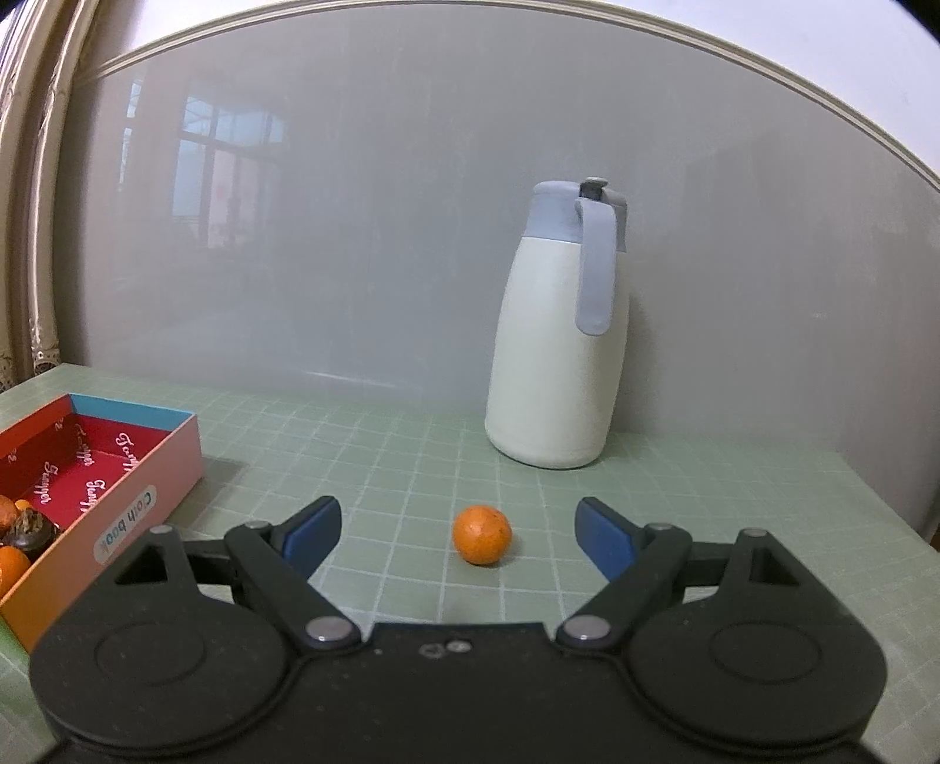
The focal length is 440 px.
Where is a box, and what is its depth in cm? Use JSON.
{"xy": [106, 468], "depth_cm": 28.7}
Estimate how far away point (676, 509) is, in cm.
34.6
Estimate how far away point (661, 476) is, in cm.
40.3
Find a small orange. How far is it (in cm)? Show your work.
Position in the image: (481, 534)
Edge pixels: (452, 535), (512, 535)
Span in the image = 512 - 452 = 60 px
Actual span ≈ 3.7 cm
Depth = focal length * actual span / span in the image = 440 * 3.7 / 60 = 27.1 cm
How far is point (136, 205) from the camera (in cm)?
46.9
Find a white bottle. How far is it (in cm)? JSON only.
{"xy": [563, 317], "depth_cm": 35.2}
